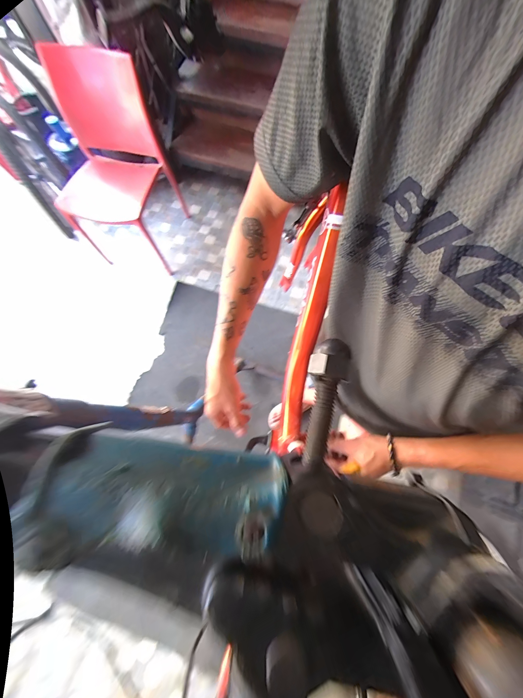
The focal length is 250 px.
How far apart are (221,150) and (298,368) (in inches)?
67.58

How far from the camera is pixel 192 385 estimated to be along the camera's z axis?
1.37 meters

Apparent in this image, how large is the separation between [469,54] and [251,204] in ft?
0.80

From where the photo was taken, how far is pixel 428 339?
242mm

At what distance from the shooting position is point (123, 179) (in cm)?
130.9

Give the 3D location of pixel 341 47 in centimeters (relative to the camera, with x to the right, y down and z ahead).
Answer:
(5.5, -20.5, 17.0)

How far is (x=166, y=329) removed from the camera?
1.51 m

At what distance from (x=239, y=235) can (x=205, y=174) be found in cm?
166.4

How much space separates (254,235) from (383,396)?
11.86 inches

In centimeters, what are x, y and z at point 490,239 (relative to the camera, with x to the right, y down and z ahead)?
(15.3, -7.4, 16.7)

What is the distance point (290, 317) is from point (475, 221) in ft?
4.84

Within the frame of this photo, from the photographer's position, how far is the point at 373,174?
0.20m

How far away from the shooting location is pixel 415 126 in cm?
16.8

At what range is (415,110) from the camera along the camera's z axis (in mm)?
167

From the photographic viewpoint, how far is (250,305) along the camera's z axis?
404mm

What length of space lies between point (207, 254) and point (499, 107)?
5.505 feet

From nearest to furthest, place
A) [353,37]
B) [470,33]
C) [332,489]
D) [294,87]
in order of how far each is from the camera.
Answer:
[332,489], [470,33], [353,37], [294,87]

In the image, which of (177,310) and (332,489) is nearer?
(332,489)

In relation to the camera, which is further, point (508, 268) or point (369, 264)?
point (369, 264)

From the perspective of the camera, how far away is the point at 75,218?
4.051 ft

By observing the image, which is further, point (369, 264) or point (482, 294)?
point (369, 264)

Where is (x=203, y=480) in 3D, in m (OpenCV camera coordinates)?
(-0.023, 0.052, 0.098)

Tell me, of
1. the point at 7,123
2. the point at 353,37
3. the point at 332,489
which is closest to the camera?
the point at 332,489
